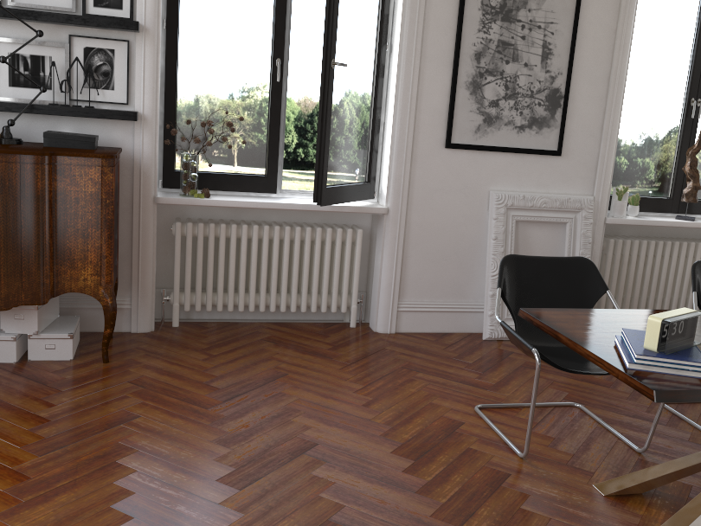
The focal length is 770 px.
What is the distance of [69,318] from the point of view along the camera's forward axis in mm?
4741

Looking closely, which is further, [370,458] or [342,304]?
[342,304]

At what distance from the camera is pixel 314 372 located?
180 inches

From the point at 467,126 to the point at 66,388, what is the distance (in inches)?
121

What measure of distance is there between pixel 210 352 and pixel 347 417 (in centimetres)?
122

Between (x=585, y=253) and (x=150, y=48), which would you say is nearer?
(x=150, y=48)

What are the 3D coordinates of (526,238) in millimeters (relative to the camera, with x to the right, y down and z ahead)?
(1293, -181, 5604)

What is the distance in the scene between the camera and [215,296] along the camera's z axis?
5.36 meters

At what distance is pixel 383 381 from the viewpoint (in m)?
4.50

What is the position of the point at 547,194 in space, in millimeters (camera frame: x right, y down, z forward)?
(1430, -499, 5543)

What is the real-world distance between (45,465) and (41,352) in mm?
1350

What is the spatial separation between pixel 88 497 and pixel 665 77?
509cm

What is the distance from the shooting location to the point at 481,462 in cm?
355

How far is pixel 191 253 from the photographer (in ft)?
17.0

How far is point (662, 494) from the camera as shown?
132 inches

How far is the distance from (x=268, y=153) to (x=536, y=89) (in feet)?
6.30

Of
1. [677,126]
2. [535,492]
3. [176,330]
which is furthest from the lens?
[677,126]

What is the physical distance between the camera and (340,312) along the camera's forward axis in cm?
578

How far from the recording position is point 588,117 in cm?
551

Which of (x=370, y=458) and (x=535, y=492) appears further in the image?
(x=370, y=458)

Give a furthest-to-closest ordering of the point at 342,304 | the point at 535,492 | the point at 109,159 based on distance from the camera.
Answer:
1. the point at 342,304
2. the point at 109,159
3. the point at 535,492

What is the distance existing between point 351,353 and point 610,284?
92.9 inches

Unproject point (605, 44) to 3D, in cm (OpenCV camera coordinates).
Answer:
(181, -155, 542)
